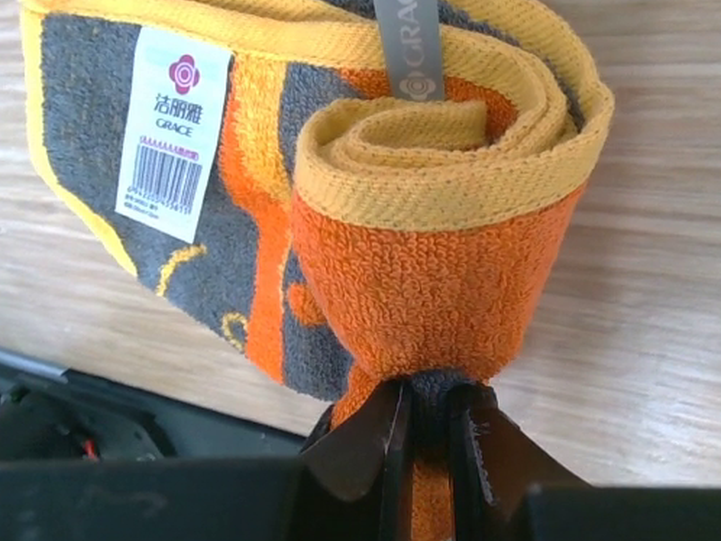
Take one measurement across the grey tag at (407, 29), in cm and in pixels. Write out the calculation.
True span: about 1.2 cm
Edge pixels: (380, 32), (440, 27)
Apparent span = sqrt((440 - 380)^2 + (32 - 27)^2) = 60 px
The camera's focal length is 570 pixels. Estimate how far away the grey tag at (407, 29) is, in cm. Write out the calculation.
Distance = focal length * true span / apparent span = 570 * 1.2 / 60 = 11.4 cm
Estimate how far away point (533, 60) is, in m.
0.111
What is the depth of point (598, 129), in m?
0.102
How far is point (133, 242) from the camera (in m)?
0.172
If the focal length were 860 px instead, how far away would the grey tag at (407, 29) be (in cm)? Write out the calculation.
Distance = focal length * true span / apparent span = 860 * 1.2 / 60 = 17.2 cm
